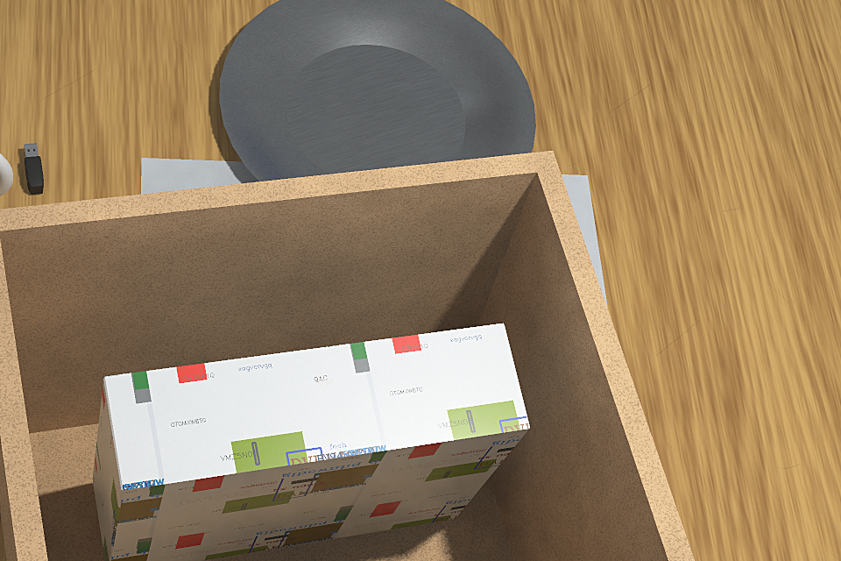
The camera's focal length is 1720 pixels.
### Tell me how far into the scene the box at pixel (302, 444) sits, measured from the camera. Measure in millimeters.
Approximately 843 mm.

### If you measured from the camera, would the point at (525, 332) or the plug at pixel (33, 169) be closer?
The point at (525, 332).

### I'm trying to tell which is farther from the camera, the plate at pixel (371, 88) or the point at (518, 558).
The plate at pixel (371, 88).

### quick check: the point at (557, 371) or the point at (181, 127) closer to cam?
The point at (557, 371).

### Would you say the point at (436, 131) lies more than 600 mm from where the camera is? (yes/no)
Yes.

